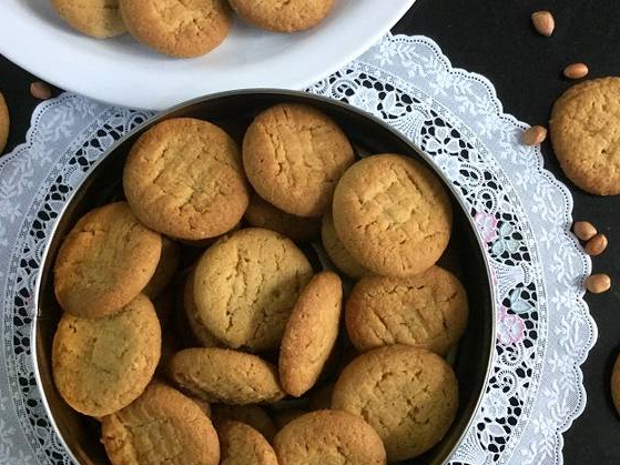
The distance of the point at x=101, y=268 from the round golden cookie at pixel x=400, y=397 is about 15 centimetres.
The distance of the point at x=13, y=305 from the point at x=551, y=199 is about 27 centimetres.
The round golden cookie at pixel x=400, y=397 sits 49 centimetres from the camera.
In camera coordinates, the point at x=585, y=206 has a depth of 54 centimetres.
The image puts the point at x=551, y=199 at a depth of 53 centimetres.
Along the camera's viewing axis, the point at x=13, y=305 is 53 centimetres out.
